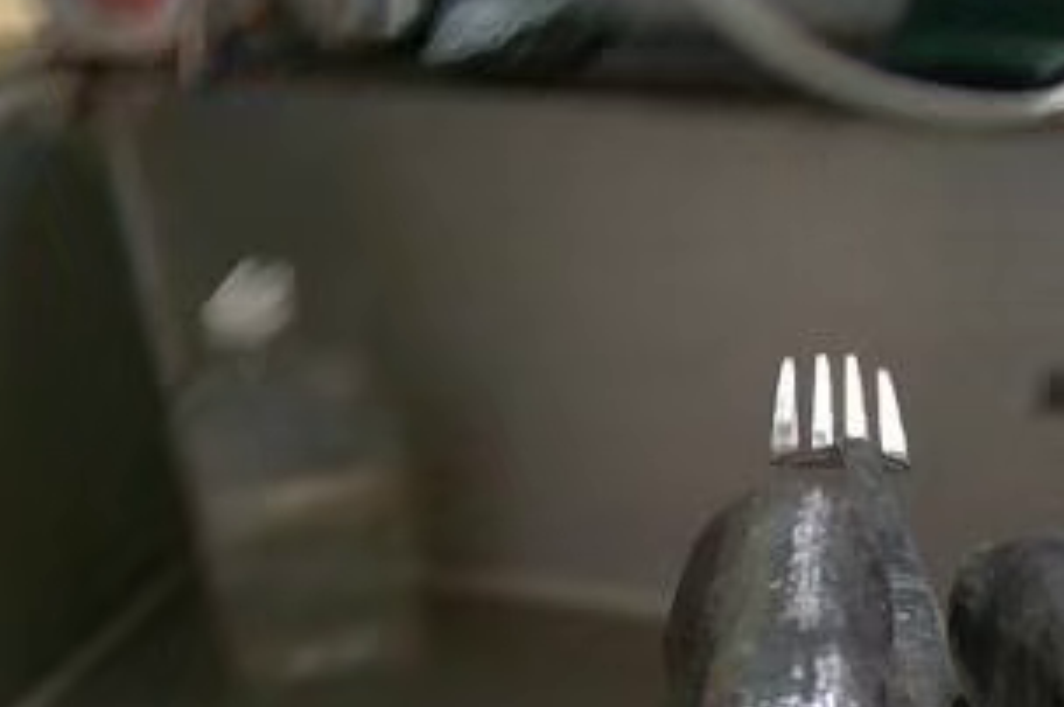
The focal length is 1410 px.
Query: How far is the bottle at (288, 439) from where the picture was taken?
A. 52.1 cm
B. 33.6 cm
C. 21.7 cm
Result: A
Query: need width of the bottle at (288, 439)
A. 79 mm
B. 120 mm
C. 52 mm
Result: A
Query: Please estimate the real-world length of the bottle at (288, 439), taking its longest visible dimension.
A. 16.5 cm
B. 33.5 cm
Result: A
